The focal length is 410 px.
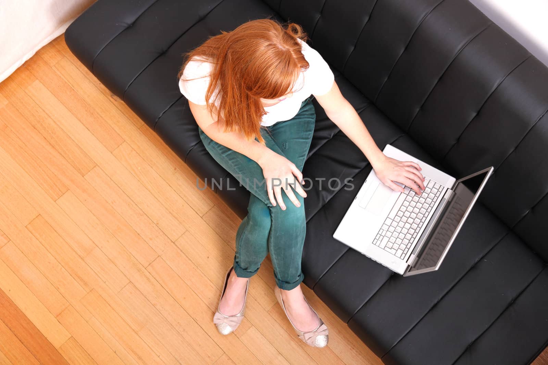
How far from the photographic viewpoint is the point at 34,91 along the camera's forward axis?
1.92 m

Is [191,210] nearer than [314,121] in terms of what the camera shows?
No

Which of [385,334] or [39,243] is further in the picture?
[39,243]

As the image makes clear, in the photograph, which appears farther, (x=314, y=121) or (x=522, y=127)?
(x=314, y=121)

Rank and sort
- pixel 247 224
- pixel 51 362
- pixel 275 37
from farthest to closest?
pixel 51 362, pixel 247 224, pixel 275 37

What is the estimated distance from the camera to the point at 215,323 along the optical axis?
64.5 inches

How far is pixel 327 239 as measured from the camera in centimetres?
138

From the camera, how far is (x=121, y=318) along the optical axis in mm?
1688

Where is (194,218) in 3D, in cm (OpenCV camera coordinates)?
(-35, 15, 179)

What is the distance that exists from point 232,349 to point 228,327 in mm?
104

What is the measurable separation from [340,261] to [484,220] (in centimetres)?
50

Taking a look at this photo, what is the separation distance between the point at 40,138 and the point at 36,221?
1.24 feet

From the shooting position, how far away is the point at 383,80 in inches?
55.6

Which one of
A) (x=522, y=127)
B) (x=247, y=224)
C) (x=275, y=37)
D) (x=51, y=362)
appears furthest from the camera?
(x=51, y=362)

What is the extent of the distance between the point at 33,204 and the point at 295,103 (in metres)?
1.28

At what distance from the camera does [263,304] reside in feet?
5.57

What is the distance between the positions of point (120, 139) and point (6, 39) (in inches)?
24.1

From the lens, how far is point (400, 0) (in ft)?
4.08

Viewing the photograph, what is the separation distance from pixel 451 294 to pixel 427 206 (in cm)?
29

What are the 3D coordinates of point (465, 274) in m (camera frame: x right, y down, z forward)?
(0.61, 0.30, 1.33)

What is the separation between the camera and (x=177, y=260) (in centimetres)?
175

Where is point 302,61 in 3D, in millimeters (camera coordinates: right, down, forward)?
(69, -297, 1012)

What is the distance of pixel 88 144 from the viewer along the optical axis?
186 cm
